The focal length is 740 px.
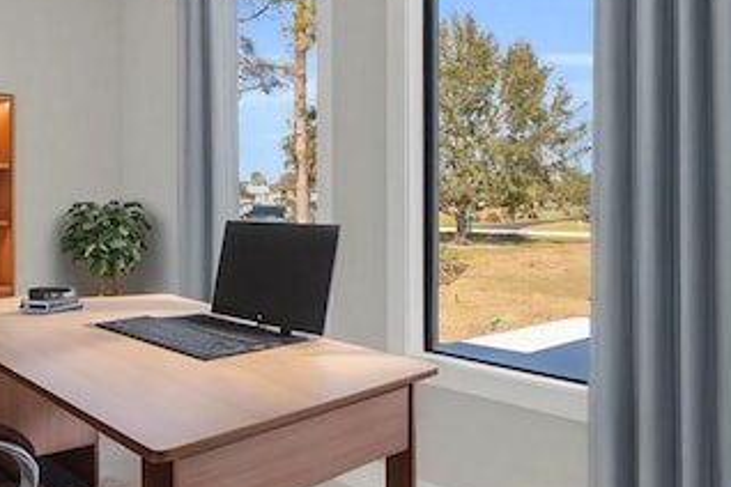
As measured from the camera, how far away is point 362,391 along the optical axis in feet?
5.37

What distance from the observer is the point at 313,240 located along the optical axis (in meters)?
2.05

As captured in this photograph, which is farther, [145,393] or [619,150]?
[619,150]

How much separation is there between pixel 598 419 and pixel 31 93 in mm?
3269

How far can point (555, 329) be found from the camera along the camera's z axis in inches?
109

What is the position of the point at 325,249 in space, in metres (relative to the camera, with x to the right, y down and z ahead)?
(-0.12, 0.01, 2.01)

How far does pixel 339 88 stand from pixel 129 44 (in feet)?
5.94

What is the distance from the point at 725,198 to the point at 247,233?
1.28 meters

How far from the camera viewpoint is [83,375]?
1.64 meters

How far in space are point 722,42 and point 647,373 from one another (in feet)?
2.90

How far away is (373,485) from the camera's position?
3.07m

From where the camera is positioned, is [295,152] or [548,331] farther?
[295,152]

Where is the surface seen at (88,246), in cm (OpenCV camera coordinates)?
(-151, 2, 383)

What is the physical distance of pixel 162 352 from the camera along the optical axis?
1.90 metres

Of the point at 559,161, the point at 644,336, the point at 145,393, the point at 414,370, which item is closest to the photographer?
the point at 145,393

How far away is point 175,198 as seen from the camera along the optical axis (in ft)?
13.0

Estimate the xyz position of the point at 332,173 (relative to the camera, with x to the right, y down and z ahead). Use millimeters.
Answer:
(-154, -303, 3162)

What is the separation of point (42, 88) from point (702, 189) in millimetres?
3337

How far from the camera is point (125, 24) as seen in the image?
14.0 feet

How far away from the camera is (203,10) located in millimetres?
3594

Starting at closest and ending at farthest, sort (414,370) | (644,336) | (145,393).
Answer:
1. (145,393)
2. (414,370)
3. (644,336)

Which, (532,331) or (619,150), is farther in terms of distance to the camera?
(532,331)

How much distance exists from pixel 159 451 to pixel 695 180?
1550 mm
